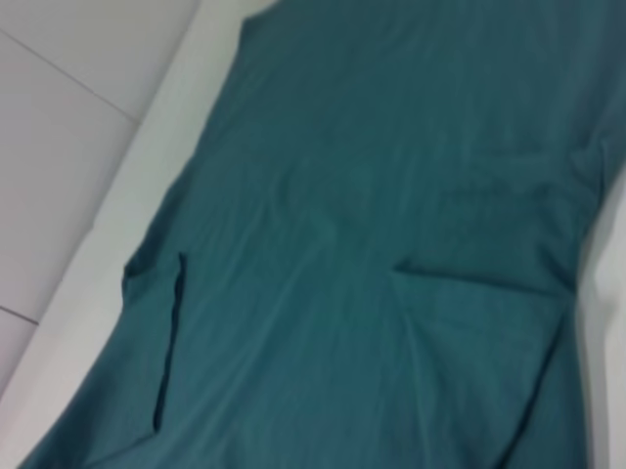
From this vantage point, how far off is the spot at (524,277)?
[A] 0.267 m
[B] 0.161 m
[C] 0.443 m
[A] 0.267 m
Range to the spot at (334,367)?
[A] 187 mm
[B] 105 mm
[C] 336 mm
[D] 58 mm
[C] 336 mm
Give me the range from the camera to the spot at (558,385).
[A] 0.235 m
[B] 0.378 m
[A] 0.235 m
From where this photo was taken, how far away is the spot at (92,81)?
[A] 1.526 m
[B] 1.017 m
[B] 1.017 m
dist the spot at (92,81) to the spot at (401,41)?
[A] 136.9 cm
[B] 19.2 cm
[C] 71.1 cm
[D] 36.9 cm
[C] 71.1 cm
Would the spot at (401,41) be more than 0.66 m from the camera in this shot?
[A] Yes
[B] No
[B] No
